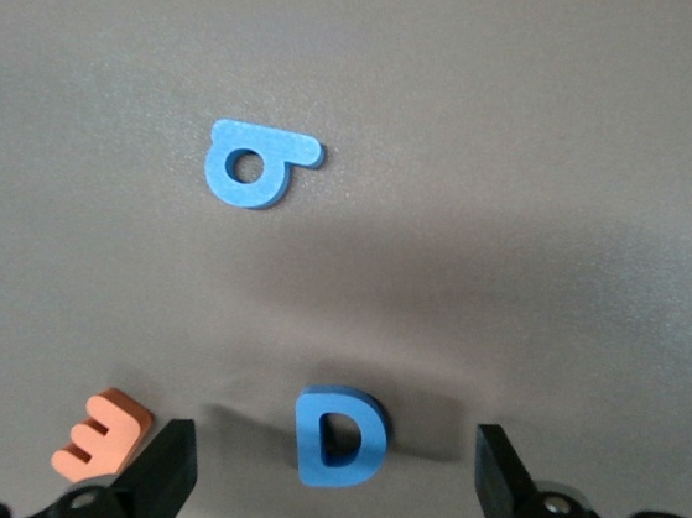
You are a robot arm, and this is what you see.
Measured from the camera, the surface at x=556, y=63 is 14.0cm away.
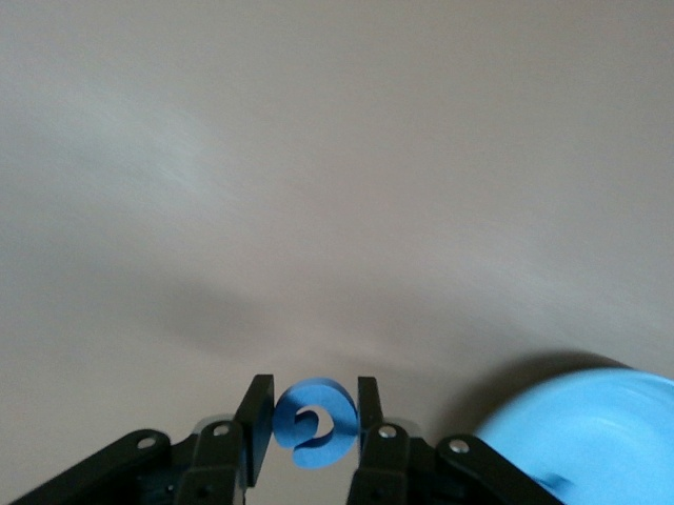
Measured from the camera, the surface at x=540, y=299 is 25.7cm away.
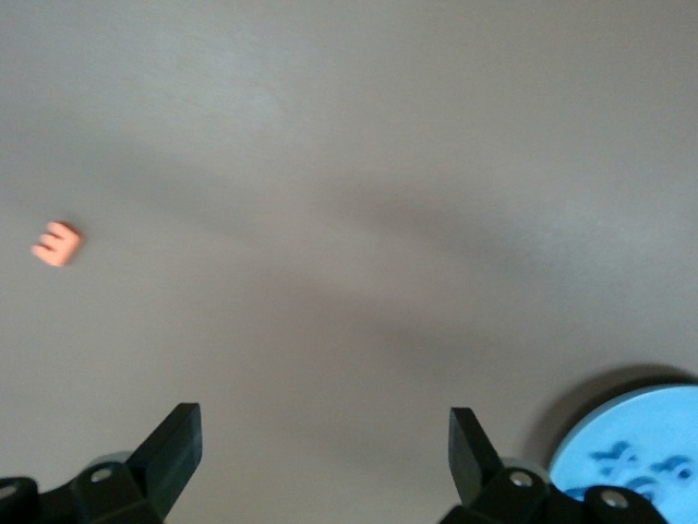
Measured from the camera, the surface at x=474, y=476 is 11.7cm away.
